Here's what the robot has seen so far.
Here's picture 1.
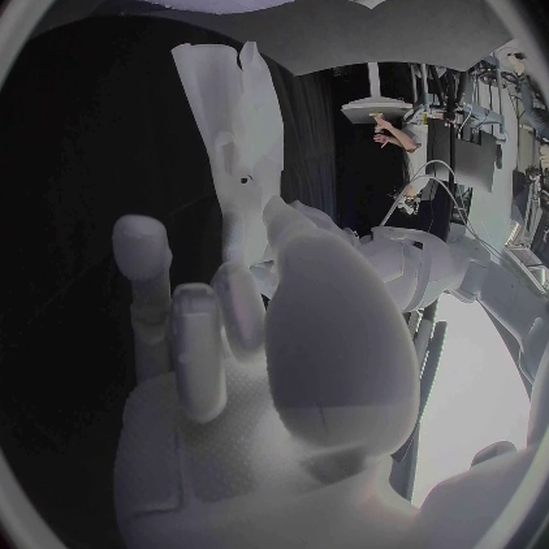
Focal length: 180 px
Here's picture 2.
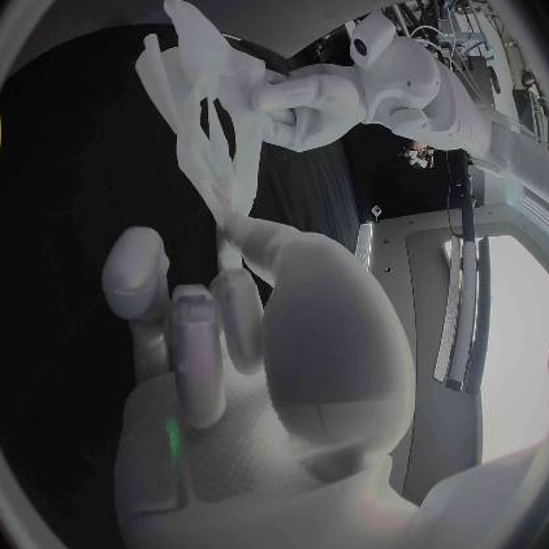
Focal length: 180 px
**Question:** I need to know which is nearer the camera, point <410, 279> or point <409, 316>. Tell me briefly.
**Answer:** Point <409, 316>, I think.

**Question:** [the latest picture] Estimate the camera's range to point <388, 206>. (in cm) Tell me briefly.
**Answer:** Looks like 242.5 cm.

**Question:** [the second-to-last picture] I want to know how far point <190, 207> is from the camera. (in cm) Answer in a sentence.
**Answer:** That's 57.0 cm.

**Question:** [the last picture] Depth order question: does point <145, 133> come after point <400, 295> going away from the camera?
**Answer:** no

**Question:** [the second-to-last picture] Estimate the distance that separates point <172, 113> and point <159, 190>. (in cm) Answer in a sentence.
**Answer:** They're about 21.8 cm apart.

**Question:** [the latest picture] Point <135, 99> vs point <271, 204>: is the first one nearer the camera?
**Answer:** yes

